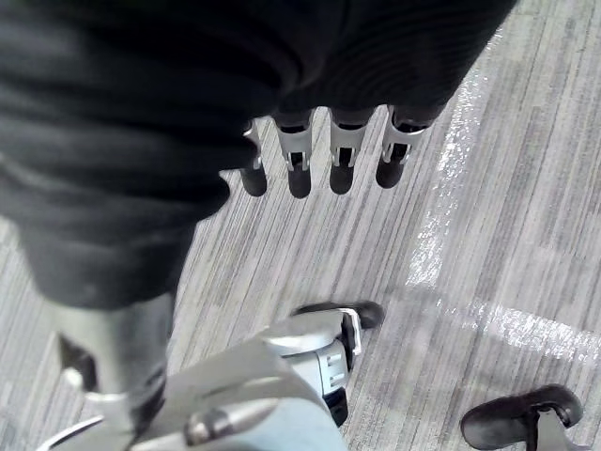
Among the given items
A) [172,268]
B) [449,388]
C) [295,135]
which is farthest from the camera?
[449,388]

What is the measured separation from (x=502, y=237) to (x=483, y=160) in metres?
0.143

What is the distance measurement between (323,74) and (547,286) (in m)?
0.590

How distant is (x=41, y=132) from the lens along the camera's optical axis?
0.043 metres

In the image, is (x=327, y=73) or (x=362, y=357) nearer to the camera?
(x=327, y=73)

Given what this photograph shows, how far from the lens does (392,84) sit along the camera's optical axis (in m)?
0.078

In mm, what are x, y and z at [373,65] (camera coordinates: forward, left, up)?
(70, -19, 42)

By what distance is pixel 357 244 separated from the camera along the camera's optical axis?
558mm

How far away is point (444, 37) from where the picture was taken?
0.063 meters

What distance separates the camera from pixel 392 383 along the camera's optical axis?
20.34 inches

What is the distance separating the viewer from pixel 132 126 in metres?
0.045

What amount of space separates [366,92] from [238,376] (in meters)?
0.161

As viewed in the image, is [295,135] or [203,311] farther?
[203,311]

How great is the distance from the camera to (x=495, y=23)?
0.062m

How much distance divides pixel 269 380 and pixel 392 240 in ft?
1.423

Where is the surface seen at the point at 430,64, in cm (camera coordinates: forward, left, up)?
(7.2, -3.4, 4.3)

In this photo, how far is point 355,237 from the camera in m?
0.560

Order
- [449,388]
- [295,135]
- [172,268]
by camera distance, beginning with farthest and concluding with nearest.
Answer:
[449,388] > [295,135] > [172,268]

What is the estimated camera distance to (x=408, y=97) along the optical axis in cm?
8.6

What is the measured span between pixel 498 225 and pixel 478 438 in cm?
35.2

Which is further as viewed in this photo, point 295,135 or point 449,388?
point 449,388

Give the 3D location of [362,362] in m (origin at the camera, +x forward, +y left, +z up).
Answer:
(0.532, -0.128, -0.233)

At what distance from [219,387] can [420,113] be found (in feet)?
0.524
